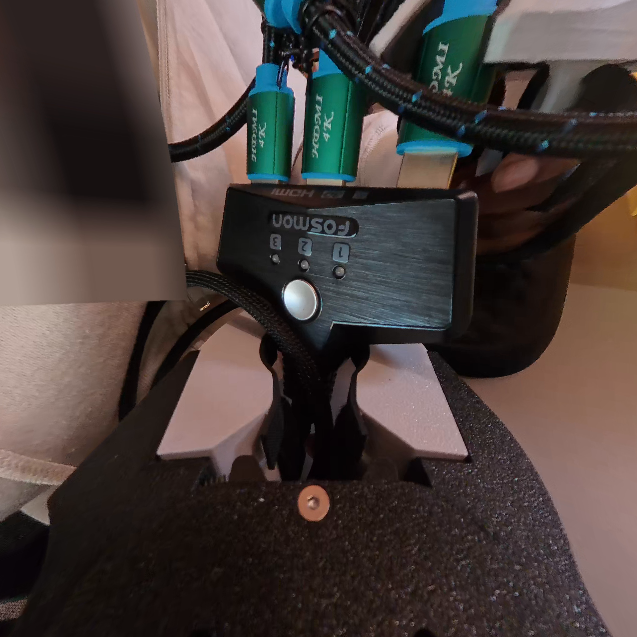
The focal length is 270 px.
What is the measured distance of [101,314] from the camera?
0.113 meters

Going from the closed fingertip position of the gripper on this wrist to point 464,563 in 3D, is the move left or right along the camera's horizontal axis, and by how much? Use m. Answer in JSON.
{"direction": "right", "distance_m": 0.025}

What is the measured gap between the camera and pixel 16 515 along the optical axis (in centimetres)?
18.6

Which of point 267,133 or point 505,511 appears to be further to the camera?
point 267,133

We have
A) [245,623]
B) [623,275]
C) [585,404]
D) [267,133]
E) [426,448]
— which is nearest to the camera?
[245,623]

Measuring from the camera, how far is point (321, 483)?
56mm

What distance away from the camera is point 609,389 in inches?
5.31

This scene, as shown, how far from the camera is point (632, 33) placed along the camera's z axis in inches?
2.09

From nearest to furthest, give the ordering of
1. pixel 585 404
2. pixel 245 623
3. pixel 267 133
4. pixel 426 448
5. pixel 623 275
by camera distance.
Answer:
pixel 245 623, pixel 426 448, pixel 267 133, pixel 585 404, pixel 623 275

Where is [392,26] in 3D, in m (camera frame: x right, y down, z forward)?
(0.018, -0.070, 0.064)

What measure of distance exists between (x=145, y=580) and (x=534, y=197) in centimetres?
15.9

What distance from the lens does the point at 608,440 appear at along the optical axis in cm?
12.3

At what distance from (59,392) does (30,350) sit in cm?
2.1

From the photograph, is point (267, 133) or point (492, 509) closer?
point (492, 509)

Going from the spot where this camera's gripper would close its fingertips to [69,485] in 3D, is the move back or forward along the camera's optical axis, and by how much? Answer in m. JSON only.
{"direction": "back", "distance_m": 0.090}

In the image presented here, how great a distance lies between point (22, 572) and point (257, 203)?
35.0 centimetres

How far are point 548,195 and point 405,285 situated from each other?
89mm

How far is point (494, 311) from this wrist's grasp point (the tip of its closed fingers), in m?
0.107

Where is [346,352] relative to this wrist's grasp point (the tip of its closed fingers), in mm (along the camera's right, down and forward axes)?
(12, 20, -51)

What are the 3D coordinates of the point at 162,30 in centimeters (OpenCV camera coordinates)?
(-7.4, -13.6, 12.6)

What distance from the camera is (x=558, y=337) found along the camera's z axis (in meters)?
0.159

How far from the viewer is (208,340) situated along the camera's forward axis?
96 millimetres

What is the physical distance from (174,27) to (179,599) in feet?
0.692

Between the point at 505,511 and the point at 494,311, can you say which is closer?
the point at 505,511

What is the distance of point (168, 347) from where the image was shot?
0.489 ft

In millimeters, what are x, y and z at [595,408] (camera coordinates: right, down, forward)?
(136, 44, 132)

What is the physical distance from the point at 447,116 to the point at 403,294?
0.041 meters
